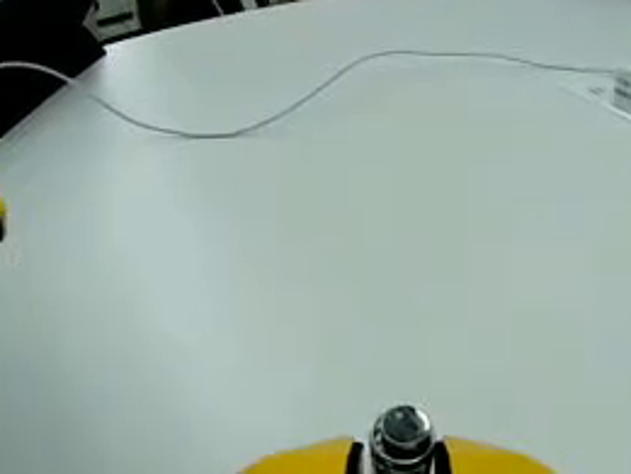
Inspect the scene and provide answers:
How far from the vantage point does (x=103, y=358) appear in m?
0.20

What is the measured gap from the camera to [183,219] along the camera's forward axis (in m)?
0.28

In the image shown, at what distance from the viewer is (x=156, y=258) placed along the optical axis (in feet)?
0.84

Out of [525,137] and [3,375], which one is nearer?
[3,375]

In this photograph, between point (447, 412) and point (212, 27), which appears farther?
point (212, 27)

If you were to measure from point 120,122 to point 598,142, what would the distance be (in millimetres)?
377

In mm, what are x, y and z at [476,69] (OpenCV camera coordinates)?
(151, -160, 451)

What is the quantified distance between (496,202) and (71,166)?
29.3cm

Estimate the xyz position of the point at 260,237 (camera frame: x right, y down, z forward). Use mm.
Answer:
(-28, 0, 266)

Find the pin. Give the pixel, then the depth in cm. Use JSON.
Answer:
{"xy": [396, 446], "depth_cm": 11.0}

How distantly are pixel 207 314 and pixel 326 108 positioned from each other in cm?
22.1

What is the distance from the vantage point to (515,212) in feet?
0.87

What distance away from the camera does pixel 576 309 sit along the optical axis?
0.672ft

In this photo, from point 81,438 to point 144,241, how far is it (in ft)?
0.40

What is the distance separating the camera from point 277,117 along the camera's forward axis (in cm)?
36.2

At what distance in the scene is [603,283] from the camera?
0.21 m

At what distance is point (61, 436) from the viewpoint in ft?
0.57

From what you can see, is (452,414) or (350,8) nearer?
(452,414)
